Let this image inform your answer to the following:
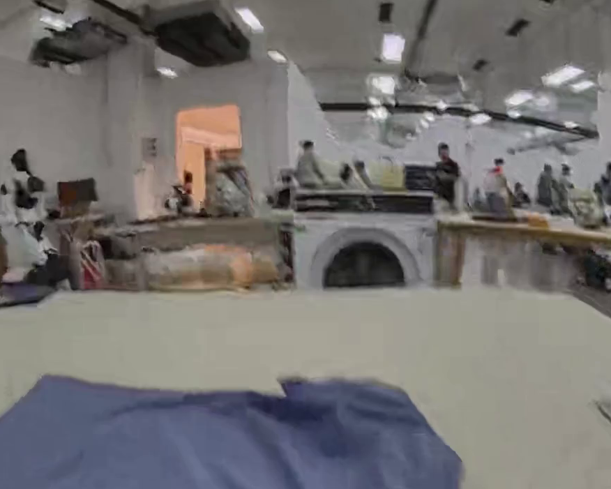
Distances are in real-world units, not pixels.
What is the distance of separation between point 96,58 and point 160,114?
1.546 meters

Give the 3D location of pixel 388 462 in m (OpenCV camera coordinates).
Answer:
(0.088, 0.231, 0.374)

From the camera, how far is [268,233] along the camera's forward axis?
181.4 cm

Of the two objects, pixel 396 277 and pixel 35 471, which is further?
pixel 396 277

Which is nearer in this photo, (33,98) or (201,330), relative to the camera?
(201,330)

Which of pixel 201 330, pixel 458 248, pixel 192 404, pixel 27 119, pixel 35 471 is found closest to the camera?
pixel 35 471

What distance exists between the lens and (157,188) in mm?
6724

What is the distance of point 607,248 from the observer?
148.1 cm

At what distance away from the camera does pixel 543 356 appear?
642 millimetres

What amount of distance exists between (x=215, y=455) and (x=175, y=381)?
23.1 cm

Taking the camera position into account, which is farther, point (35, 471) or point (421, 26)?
point (421, 26)

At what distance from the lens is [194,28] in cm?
513.4

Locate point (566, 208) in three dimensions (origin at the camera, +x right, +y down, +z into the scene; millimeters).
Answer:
(4267, -832, 5705)

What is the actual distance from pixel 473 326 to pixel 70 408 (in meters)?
0.812

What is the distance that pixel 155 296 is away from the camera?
1.171 metres

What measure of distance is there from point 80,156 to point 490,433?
21.965ft

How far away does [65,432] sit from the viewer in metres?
0.449

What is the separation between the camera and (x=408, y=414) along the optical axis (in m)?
0.449

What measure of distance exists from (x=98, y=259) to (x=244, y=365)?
4.485m

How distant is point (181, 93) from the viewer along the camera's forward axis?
6.574m

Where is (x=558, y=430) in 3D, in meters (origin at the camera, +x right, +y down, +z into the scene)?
(0.338, 0.230, 0.412)

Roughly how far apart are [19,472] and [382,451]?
1.505ft

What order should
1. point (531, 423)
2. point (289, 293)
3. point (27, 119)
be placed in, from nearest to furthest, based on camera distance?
point (531, 423), point (289, 293), point (27, 119)
